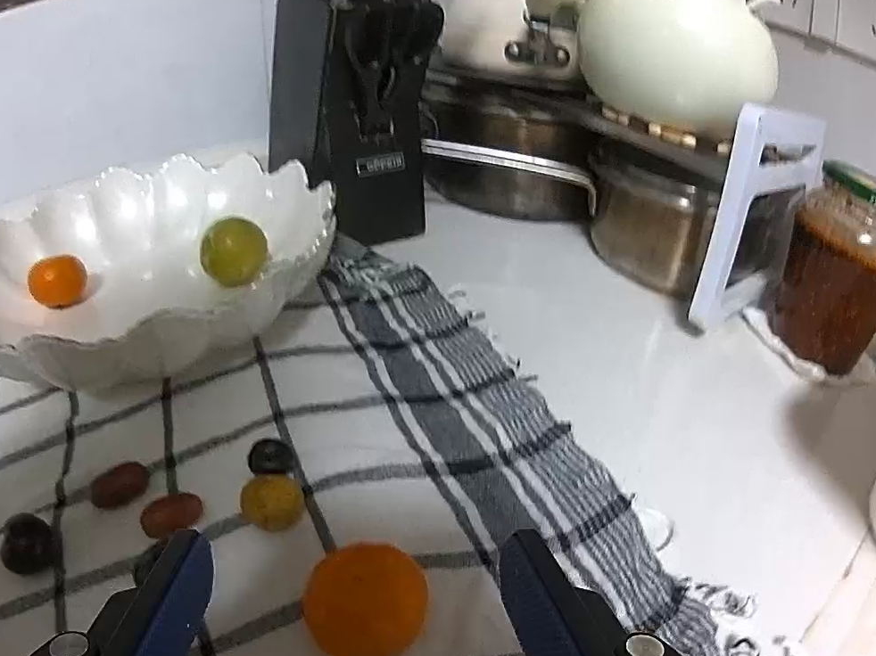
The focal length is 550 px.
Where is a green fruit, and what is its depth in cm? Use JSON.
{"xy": [233, 250], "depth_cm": 35.6}
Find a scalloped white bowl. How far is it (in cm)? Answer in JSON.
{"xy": [135, 329], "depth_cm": 23.9}
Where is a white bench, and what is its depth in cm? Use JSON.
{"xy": [599, 347], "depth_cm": 33.4}
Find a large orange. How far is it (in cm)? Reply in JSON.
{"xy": [367, 605], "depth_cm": 17.4}
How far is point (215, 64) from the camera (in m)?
0.457
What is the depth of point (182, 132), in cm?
48.7
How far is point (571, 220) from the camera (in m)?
0.486
